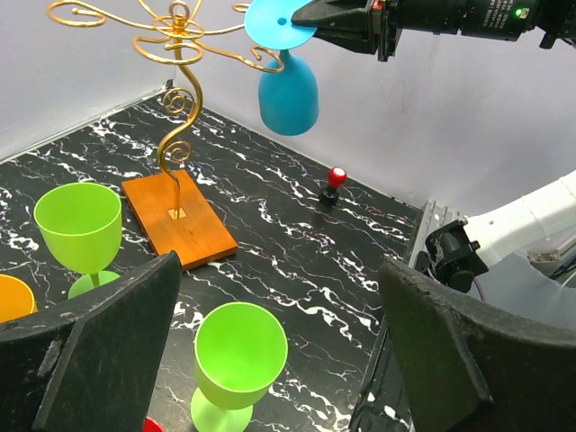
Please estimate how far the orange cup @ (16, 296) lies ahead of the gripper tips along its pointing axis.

Around 6.5 cm forward.

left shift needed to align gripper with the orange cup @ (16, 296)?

yes

